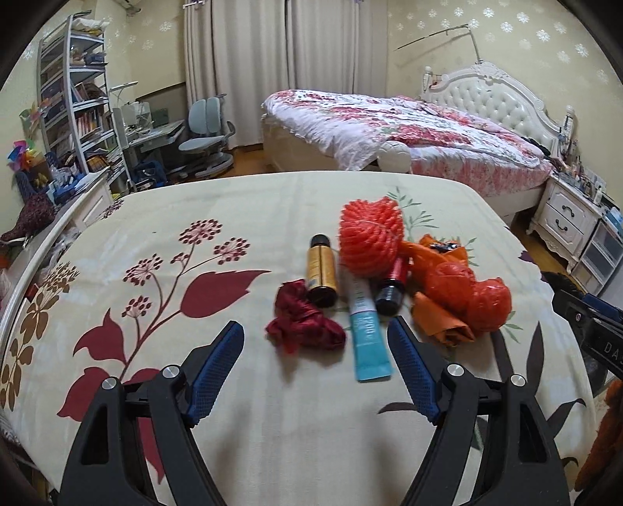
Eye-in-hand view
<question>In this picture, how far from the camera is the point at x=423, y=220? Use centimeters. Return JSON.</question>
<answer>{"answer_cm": 27.8}</answer>
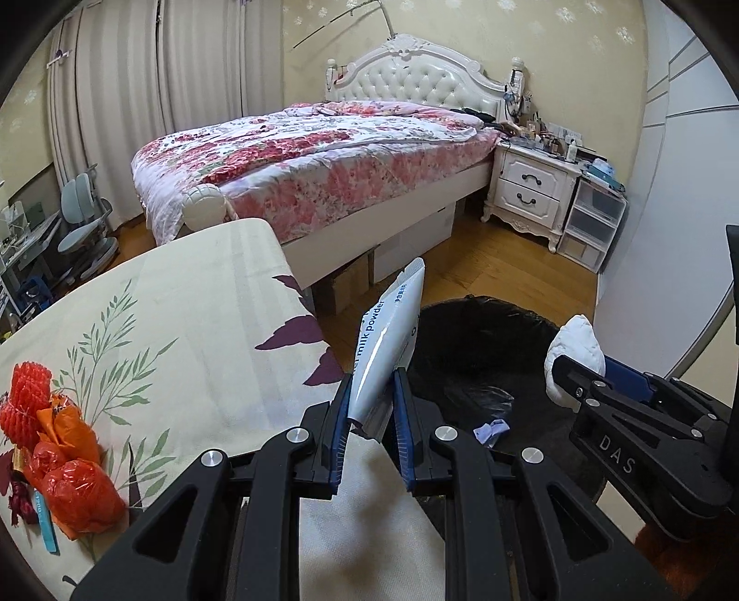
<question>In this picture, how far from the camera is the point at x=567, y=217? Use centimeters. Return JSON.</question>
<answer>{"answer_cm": 133.1}</answer>
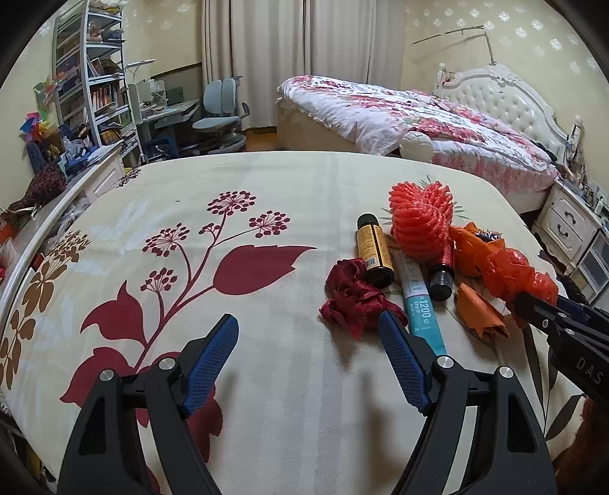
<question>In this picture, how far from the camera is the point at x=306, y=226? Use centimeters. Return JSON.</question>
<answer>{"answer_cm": 22.1}</answer>
